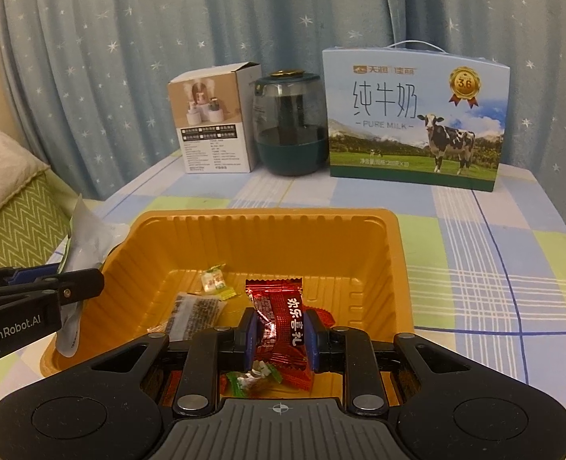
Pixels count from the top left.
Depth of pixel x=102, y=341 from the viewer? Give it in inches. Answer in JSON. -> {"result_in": 8.8}
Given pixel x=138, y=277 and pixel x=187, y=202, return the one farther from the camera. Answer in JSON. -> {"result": "pixel x=187, y=202"}
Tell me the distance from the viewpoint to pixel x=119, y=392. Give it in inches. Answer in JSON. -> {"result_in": 2.1}
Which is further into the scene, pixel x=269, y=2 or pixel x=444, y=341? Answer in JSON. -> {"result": "pixel x=269, y=2"}
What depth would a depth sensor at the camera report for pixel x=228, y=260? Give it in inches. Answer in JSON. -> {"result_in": 12.1}
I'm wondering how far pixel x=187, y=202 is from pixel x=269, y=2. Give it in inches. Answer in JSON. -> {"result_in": 18.5}
